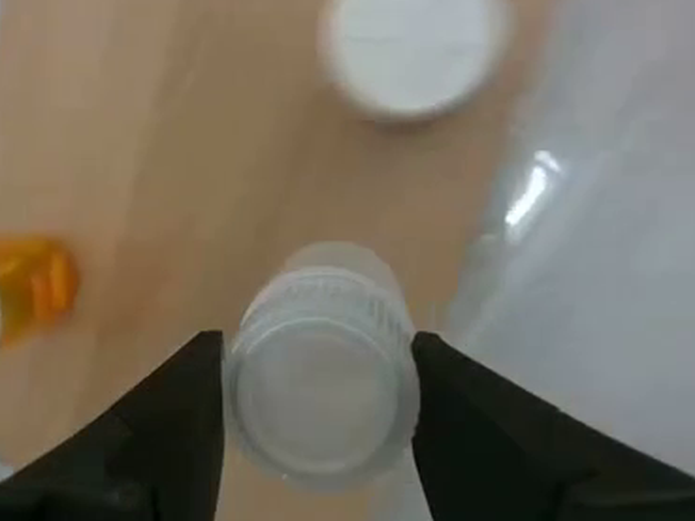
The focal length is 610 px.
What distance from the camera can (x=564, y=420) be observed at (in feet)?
0.253

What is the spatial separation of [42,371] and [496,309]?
19.2cm

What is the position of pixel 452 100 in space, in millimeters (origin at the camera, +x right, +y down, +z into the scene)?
(23, -35, 138)

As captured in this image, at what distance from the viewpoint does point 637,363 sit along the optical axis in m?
0.271

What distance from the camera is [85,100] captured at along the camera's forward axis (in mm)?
219

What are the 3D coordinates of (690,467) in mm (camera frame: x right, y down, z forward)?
(141, 87, 277)

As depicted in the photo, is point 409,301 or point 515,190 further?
point 515,190

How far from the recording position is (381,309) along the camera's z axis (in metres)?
0.099

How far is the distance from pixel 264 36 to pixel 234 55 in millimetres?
13

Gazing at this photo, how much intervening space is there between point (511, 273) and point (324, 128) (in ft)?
0.345

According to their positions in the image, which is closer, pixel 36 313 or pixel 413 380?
pixel 413 380

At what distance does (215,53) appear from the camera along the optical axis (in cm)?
21.5

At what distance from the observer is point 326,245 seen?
224mm

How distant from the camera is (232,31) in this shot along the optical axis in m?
0.213

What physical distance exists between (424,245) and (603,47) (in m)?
0.110

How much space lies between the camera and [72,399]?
0.782 ft

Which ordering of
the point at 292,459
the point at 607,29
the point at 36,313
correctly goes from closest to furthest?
the point at 292,459 < the point at 36,313 < the point at 607,29

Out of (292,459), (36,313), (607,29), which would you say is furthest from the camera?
(607,29)

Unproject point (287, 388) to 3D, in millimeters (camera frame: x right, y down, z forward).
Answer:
(-9, 19, 93)

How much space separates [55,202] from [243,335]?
168 millimetres

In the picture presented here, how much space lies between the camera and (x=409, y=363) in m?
0.097

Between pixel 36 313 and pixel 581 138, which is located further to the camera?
pixel 581 138
